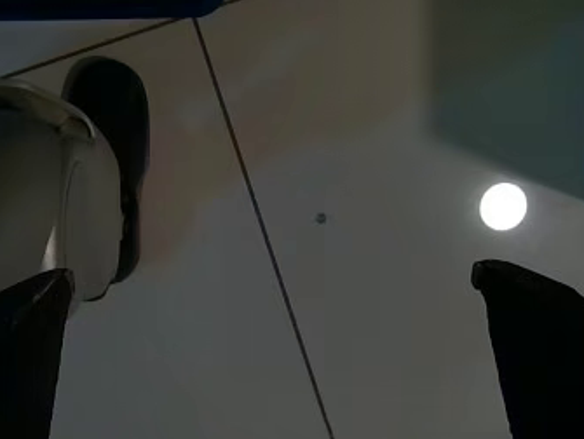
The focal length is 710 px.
<question>What distance is the spot at pixel <302, 302> from the camera at in meters? Leave out the unit.</question>
<answer>0.652</answer>
<question>The spot at pixel <340, 377>: how much farther than the spot at pixel <227, 46> in meters? Leave out the unit.</question>
<answer>0.101</answer>
<question>How much deeper does the spot at pixel <304, 406> sit in the image than the spot at pixel <108, 54> in meters? Leave out the unit.</question>
<answer>0.117</answer>
<question>Give me the depth of the spot at pixel <353, 302>. (in meters) Leave out the unit.</question>
<answer>0.654</answer>
